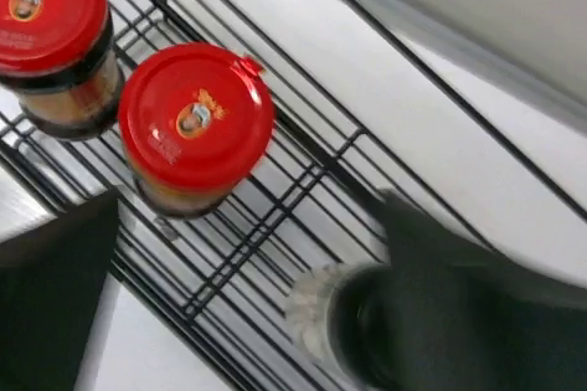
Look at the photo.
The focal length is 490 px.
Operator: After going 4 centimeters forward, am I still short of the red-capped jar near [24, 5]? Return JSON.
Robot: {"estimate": true}
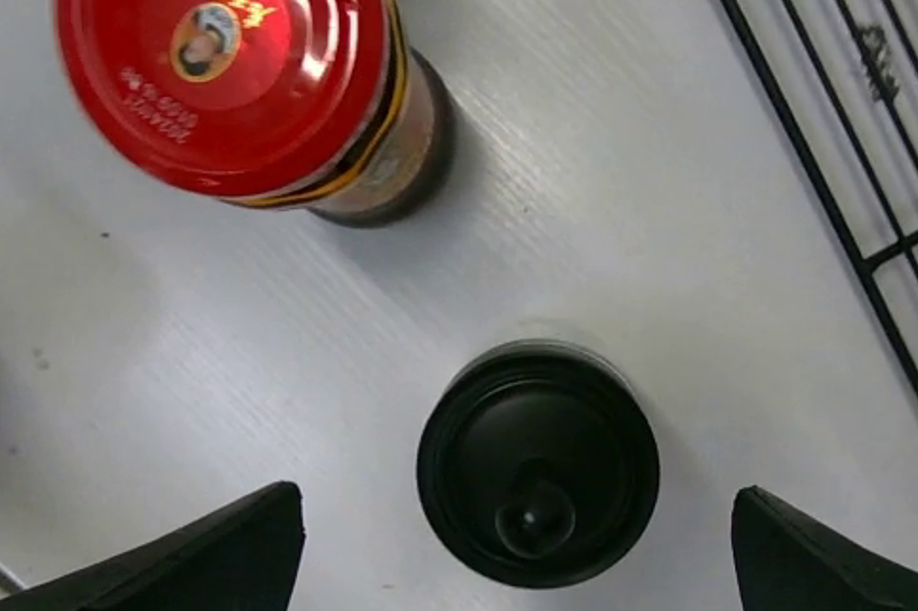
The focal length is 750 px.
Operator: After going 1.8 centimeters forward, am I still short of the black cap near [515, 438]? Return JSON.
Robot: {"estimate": true}
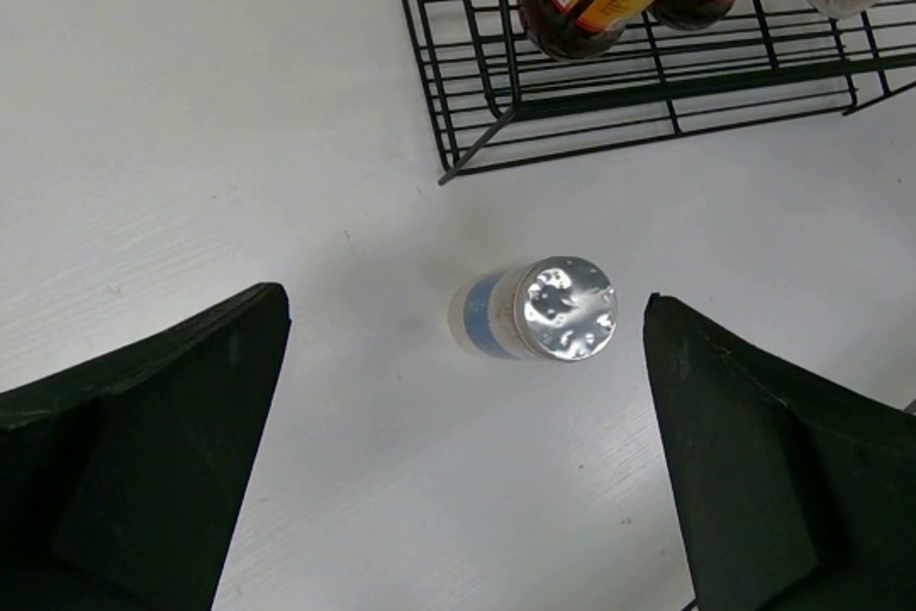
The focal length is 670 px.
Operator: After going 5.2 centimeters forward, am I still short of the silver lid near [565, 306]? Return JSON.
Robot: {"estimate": true}
